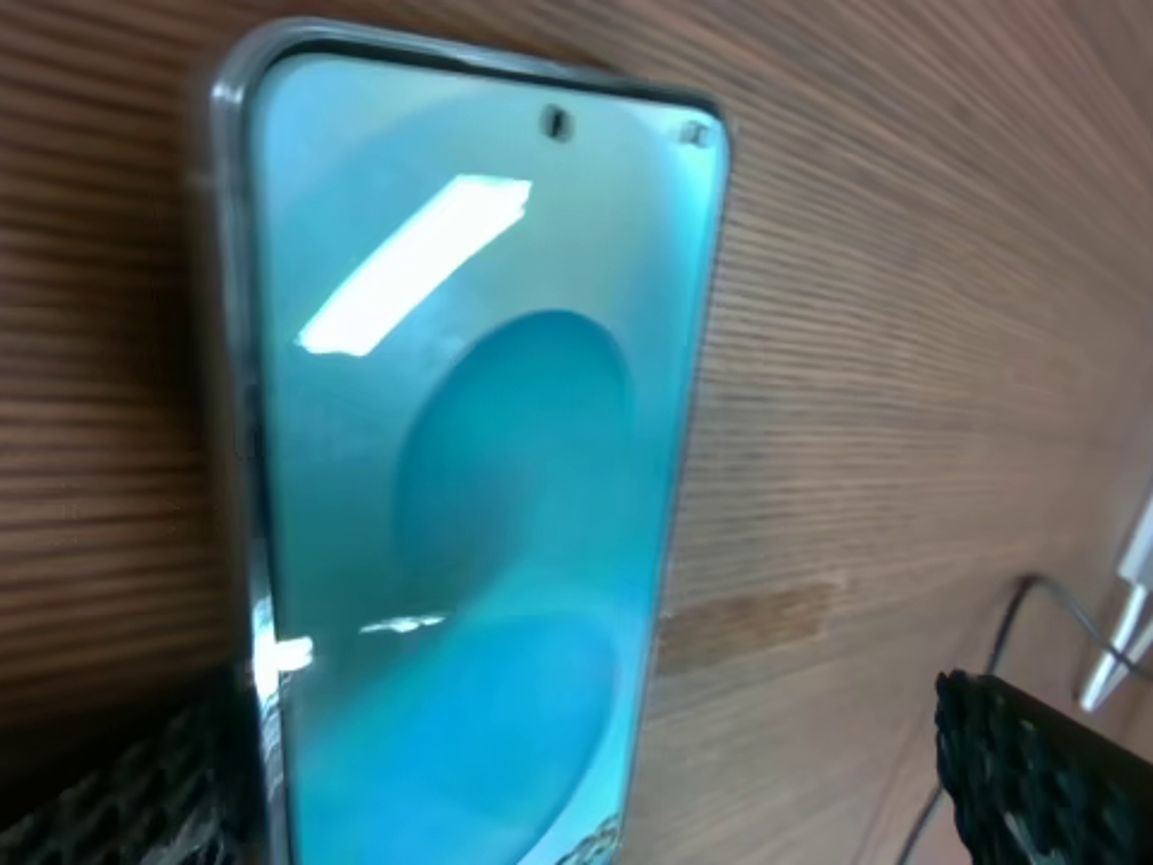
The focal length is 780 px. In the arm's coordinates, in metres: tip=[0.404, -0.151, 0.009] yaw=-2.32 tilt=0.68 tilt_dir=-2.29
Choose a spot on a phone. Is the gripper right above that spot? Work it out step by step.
Phone: at (462, 193)
Where the gripper would land: (511, 624)
Gap right in the image ~ -0.003 m
Gap up in the image ~ 0.059 m
Image right, in the arm's axes = (cos(yaw), sin(yaw)) = (cos(-2.32), sin(-2.32)) = (-0.681, -0.732)
Image up, in the arm's axes = (-sin(yaw), cos(yaw)) = (0.732, -0.681)
Move = gap right * image right + gap up * image up = -0.003 * (-0.681, -0.732) + 0.059 * (0.732, -0.681) = (0.045, -0.038) m
New position = tip + move = (0.404, -0.151) + (0.045, -0.038) = (0.449, -0.189) m
Distance to move = sqrt(0.045**2 + (-0.038)**2) = 0.059 m
Lined up (within 0.02 m)? 0.059 >= 0.02, so no
